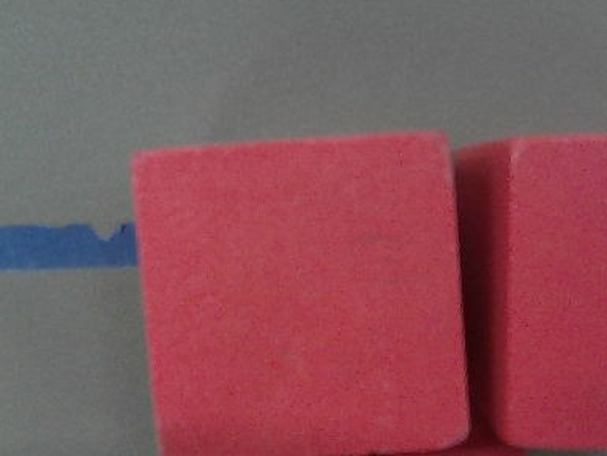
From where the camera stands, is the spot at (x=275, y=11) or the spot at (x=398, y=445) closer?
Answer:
It looks like the spot at (x=398, y=445) is nearer.
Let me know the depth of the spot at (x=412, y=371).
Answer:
Somewhere near 11.4 centimeters.
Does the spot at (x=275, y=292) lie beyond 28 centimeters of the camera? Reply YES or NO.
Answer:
NO
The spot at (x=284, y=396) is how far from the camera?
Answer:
11.5 centimeters.
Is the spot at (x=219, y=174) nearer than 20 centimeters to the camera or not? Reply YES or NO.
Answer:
YES
